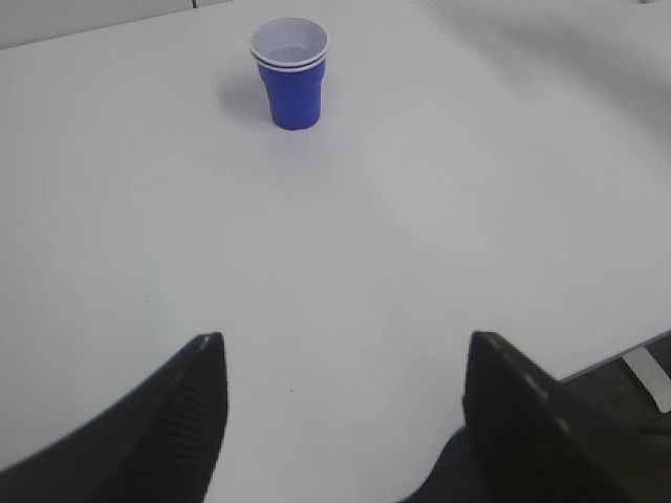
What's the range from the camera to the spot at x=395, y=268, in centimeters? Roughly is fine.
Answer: 43cm.
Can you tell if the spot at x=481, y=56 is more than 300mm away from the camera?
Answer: Yes.
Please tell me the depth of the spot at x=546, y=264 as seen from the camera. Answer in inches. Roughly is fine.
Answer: 17in.
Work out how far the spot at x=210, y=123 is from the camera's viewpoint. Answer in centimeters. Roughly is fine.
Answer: 53cm.
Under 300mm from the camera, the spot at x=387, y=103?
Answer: No.
